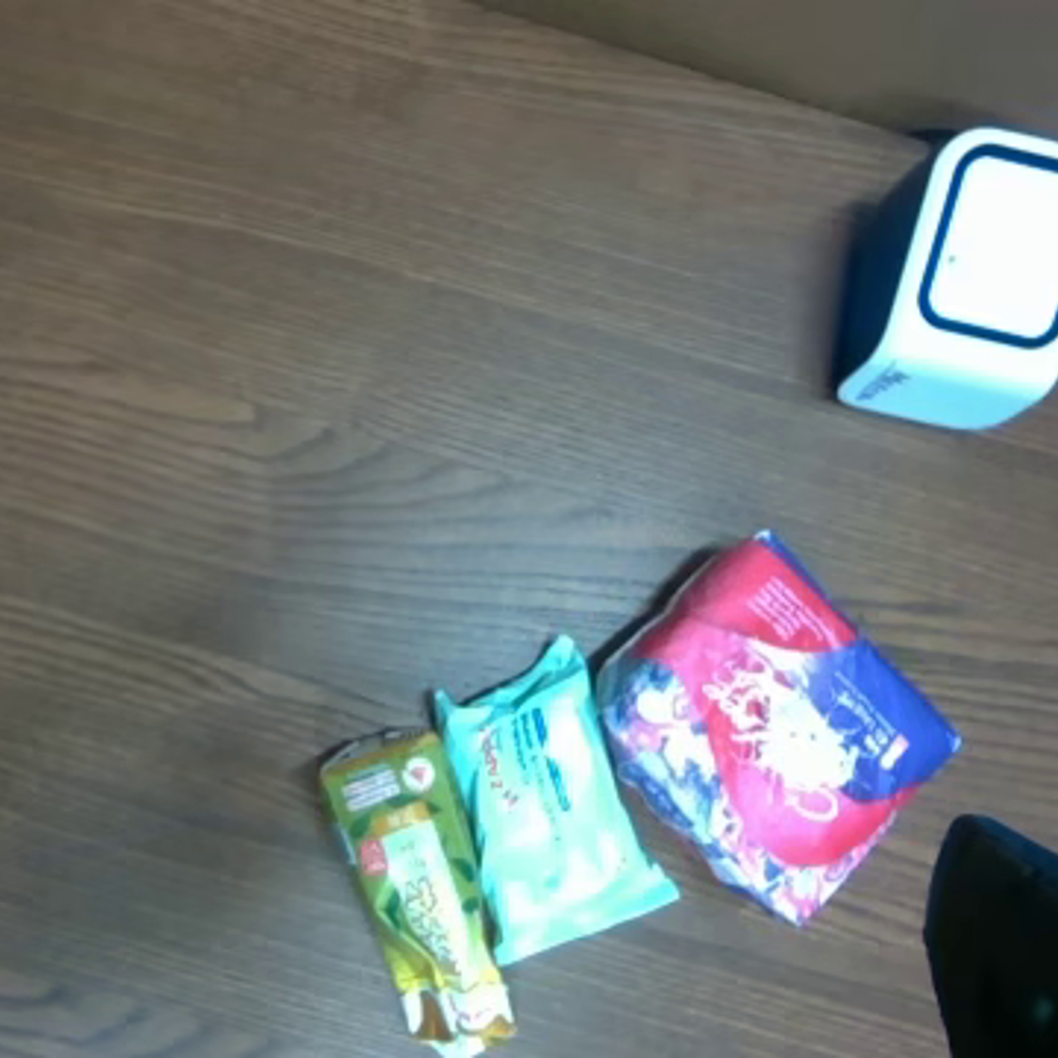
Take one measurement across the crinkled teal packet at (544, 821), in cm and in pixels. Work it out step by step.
Real size ≈ 11.6 cm
Opposite edges: (493, 692), (589, 932)
Size in pixels = sqrt((589 - 493)^2 + (932 - 692)^2) = 258 px
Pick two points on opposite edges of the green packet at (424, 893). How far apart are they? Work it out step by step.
Real size ≈ 4.8 cm
Opposite edges: (371, 913), (476, 875)
Size in pixels = sqrt((476 - 371)^2 + (913 - 875)^2) = 112 px
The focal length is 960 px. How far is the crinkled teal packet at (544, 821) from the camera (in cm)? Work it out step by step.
Distance from the camera = focal length * real size / size in pixels = 960 * 11.6 / 258 = 43.2 cm
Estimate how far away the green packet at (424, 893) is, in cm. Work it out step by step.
Distance from the camera = focal length * real size / size in pixels = 960 * 4.8 / 112 = 41.1 cm
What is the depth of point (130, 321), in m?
0.482
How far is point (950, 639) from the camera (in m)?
0.490
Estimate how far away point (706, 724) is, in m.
0.415
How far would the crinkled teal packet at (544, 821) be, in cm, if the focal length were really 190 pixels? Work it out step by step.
Distance from the camera = focal length * real size / size in pixels = 190 * 11.6 / 258 = 8.5 cm
